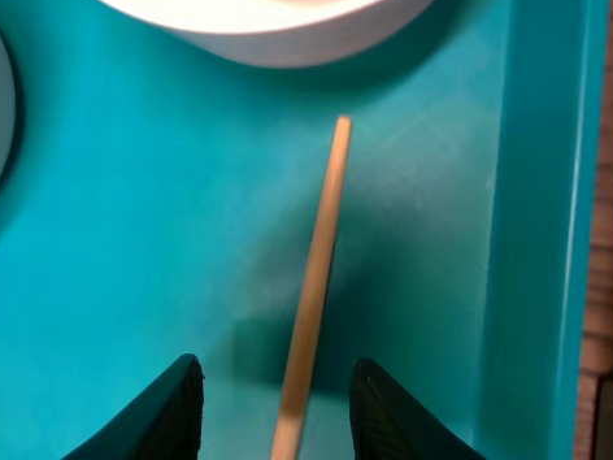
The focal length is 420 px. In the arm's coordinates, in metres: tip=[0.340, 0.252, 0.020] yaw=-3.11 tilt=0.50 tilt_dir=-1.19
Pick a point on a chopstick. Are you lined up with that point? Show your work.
Chopstick: pixel (317, 276)
Going straight down, the gripper lands at: (290, 350)
Error right in the picture: about 0.008 m
Error up in the picture: about 0.022 m
Picture right, in the arm's axes = (cos(yaw), sin(yaw)) = (cos(-3.11), sin(-3.11)) = (-1.000, -0.032)
Picture up, in the arm's axes = (-sin(yaw), cos(yaw)) = (0.032, -1.000)
Move = error right * picture right + error up * picture up = 0.008 * (-1.000, -0.032) + 0.022 * (0.032, -1.000) = (-0.007, -0.022) m
Goal = tip + move = (0.340, 0.252) + (-0.007, -0.022) = (0.333, 0.230) m
Distance to move = sqrt((-0.007)^2 + (-0.022)^2) = 0.023 m
Lined up (within 0.02 m)? 0.023 >= 0.02, so no
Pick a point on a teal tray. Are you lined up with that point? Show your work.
Teal tray: pixel (124, 265)
Going straight down, the gripper lands at: (290, 350)
Error right in the picture: about -0.053 m
Error up in the picture: about 0.024 m
Picture right, in the arm's axes = (cos(yaw), sin(yaw)) = (cos(-3.11), sin(-3.11)) = (-1.000, -0.032)
Picture up, in the arm's axes = (-sin(yaw), cos(yaw)) = (0.032, -1.000)
Move = error right * picture right + error up * picture up = -0.053 * (-1.000, -0.032) + 0.024 * (0.032, -1.000) = (0.054, -0.022) m
Goal = tip + move = (0.340, 0.252) + (0.054, -0.022) = (0.394, 0.230) m
Distance to move = sqrt(0.054^2 + (-0.022)^2) = 0.058 m
Lined up (within 0.02 m)? 0.058 >= 0.02, so no
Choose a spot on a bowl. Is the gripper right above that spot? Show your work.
Bowl: pixel (282, 30)
Going straight down, the gripper lands at: (290, 350)
Error right in the picture: about 0.005 m
Error up in the picture: about 0.071 m
Picture right, in the arm's axes = (cos(yaw), sin(yaw)) = (cos(-3.11), sin(-3.11)) = (-1.000, -0.032)
Picture up, in the arm's axes = (-sin(yaw), cos(yaw)) = (0.032, -1.000)
Move = error right * picture right + error up * picture up = 0.005 * (-1.000, -0.032) + 0.071 * (0.032, -1.000) = (-0.003, -0.071) m
Goal = tip + move = (0.340, 0.252) + (-0.003, -0.071) = (0.337, 0.181) m
Distance to move = sqrt((-0.003)^2 + (-0.071)^2) = 0.071 m
Lined up (within 0.02 m)? 0.071 >= 0.02, so no
